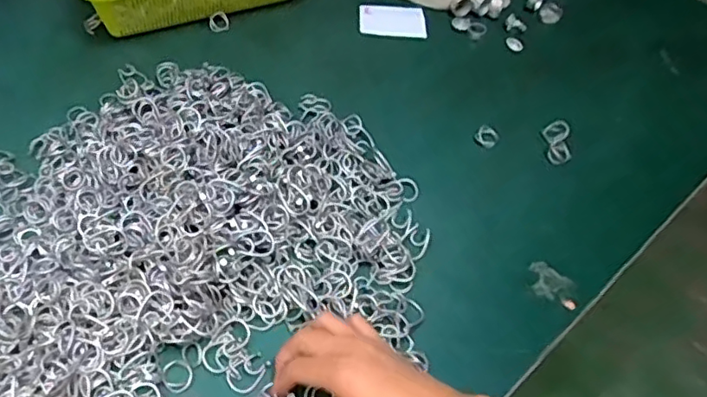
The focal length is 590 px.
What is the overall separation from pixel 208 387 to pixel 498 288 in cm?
24.8

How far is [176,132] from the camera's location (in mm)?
531

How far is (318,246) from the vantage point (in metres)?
0.486

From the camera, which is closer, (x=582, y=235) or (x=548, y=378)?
(x=582, y=235)

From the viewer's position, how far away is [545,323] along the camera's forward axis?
0.484m

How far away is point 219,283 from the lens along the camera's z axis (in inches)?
17.10

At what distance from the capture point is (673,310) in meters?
1.431

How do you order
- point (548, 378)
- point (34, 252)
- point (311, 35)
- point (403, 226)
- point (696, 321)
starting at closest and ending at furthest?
point (34, 252) < point (403, 226) < point (311, 35) < point (548, 378) < point (696, 321)

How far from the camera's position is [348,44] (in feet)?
2.195

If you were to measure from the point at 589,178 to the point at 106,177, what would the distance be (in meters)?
0.437

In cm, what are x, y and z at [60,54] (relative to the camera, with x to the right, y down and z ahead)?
(-31.0, -15.2, 60.6)

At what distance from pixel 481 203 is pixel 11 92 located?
0.469 m

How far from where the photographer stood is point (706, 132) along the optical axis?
2.068 ft

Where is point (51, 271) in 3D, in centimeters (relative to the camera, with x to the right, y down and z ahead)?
(-23.5, 5.6, 43.3)

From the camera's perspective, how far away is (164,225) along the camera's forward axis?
1.539 feet

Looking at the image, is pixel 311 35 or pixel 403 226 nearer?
pixel 403 226

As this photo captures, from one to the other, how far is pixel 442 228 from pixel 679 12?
1.491 ft

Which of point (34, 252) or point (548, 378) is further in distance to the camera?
point (548, 378)

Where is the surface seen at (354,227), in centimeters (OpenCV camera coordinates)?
(-0.1, 2.5, 50.1)

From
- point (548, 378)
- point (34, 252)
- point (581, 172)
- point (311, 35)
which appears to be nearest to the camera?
point (34, 252)

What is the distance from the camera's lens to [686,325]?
1421mm

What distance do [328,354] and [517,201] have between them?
0.862ft

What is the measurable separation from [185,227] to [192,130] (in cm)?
10.8
